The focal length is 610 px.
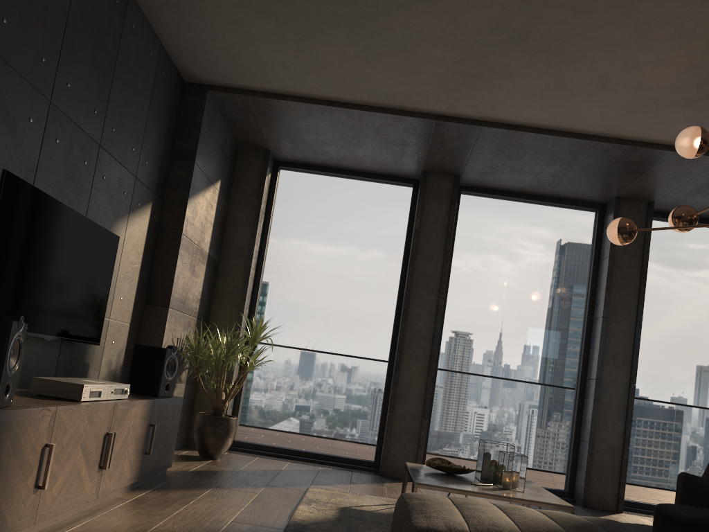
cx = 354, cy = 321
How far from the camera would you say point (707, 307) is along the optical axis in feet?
20.2

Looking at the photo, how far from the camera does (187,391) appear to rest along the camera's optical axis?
5.64 metres

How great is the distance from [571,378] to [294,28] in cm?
417

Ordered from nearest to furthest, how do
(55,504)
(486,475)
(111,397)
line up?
(55,504) < (111,397) < (486,475)

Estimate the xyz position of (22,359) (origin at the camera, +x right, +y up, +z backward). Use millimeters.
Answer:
(-1759, -196, -3239)

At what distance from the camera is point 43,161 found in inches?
125

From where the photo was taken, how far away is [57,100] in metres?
3.22

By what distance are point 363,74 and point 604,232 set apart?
3130 mm

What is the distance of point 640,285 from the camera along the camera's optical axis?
5913 millimetres

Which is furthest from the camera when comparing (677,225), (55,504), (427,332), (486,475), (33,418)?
(427,332)

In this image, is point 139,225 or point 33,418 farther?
point 139,225

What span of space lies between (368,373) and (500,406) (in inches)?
54.0

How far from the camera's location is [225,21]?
13.2 ft

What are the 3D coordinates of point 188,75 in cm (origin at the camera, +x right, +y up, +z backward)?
(-133, 197, -489)

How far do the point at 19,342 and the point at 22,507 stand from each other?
0.67 metres

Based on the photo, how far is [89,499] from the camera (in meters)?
3.08

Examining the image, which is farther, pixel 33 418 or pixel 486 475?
pixel 486 475

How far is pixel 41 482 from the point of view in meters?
2.58

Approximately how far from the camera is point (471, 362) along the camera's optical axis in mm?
6168

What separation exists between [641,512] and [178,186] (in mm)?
5179

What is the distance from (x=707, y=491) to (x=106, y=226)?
3609 mm

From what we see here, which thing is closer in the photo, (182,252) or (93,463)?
(93,463)

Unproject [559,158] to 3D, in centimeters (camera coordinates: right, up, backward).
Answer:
(178, 142, -531)
